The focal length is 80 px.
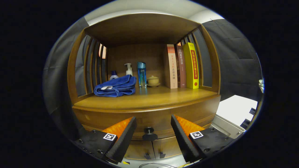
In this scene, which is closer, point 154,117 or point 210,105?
point 154,117

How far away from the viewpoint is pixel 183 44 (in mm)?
406

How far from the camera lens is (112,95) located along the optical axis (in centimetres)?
27.5

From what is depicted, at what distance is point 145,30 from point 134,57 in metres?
0.24

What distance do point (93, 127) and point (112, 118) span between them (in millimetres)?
110

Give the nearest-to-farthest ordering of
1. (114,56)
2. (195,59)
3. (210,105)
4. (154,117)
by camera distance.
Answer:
(154,117), (210,105), (195,59), (114,56)

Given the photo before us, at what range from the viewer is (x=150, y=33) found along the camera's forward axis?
343mm

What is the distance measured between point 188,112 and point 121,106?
7.28 inches

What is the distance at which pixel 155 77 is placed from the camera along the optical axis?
17.95 inches

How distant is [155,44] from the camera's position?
501mm

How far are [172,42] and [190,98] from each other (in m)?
0.51

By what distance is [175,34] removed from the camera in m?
0.35

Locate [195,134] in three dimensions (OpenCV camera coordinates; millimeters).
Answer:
(52, 64, 61)

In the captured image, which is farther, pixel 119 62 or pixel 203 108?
pixel 119 62

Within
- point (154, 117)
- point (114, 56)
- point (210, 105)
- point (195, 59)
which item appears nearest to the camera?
point (154, 117)

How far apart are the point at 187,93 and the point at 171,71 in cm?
16.2

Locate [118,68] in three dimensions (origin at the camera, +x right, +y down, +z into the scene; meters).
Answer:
(-0.239, -0.149, 0.497)

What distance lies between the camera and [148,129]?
17.5 cm

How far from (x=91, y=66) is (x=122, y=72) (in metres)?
0.24

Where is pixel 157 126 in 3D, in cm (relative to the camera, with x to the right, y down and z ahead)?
(1.6, 12.2, 18.1)

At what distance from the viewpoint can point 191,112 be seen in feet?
0.62

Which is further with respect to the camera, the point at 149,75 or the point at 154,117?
the point at 149,75

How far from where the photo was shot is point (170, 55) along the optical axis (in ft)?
1.18
